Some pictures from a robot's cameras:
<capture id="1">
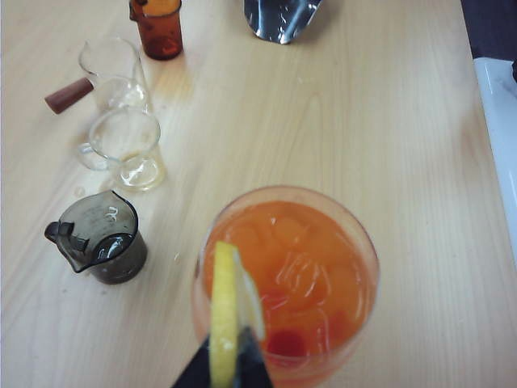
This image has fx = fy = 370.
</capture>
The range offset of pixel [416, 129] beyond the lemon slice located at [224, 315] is 0.36 metres.
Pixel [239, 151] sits 0.40 metres from the camera.
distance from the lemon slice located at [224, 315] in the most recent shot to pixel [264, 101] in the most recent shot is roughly 0.39 metres
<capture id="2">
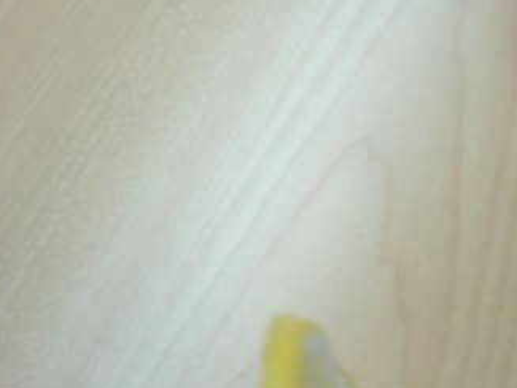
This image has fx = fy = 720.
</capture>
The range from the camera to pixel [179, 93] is 0.25 metres.
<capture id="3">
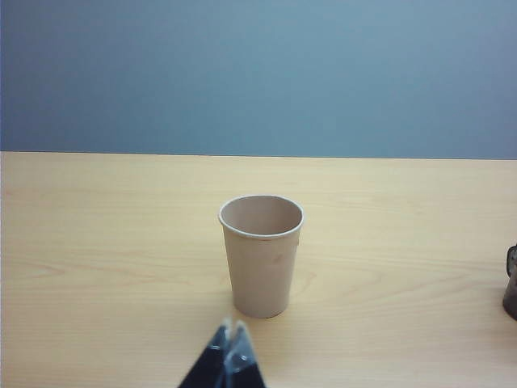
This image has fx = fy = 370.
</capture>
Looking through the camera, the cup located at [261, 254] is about 0.29 metres away.
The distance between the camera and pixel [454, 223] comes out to 0.49 metres.
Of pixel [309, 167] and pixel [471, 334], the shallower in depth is pixel [471, 334].
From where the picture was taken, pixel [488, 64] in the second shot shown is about 0.23 metres away.
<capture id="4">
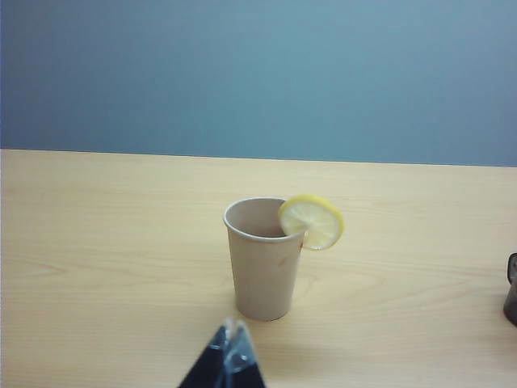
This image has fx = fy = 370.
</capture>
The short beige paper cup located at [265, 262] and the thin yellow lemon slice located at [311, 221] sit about 0.05 metres from each other.
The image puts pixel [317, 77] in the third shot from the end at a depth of 0.24 metres.
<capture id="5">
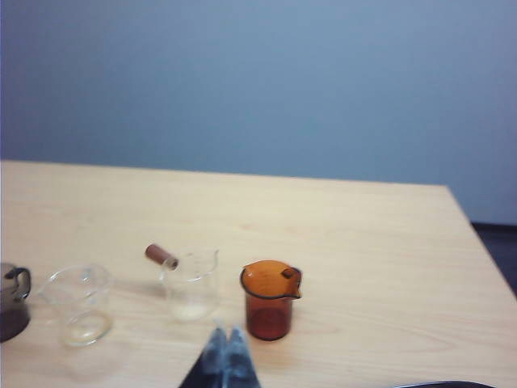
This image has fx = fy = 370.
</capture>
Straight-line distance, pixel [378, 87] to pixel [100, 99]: 1.24 metres.
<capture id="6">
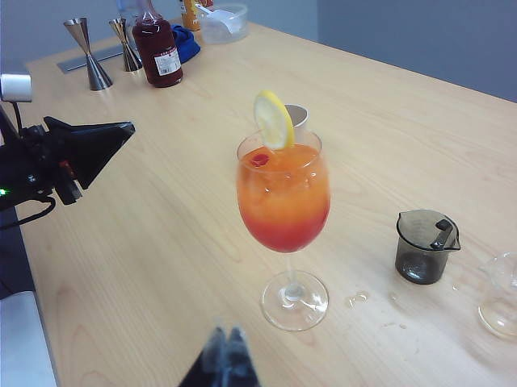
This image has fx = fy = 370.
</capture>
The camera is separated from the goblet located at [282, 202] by 0.27 metres.
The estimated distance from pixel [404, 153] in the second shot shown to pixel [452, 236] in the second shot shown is 0.03 metres.
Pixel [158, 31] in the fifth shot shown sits 1.52 metres from the camera.
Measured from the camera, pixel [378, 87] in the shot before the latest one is 1.58 metres away.
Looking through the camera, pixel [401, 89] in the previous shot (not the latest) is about 1.58 metres away.
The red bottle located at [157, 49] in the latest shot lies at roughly 0.83 metres from the camera.
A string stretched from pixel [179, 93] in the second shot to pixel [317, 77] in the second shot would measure 0.05 metres.
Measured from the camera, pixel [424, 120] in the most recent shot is 0.65 metres away.
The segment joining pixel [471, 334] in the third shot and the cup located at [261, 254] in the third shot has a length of 0.20 metres.
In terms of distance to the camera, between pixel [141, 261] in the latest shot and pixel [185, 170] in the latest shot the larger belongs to pixel [185, 170] in the latest shot.
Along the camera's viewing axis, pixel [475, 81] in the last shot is 1.60 metres out.
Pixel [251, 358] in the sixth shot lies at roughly 0.36 metres from the camera.
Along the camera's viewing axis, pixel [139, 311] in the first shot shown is 0.31 metres out.
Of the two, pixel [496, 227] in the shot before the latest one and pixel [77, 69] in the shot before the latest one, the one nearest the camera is pixel [77, 69] in the shot before the latest one.
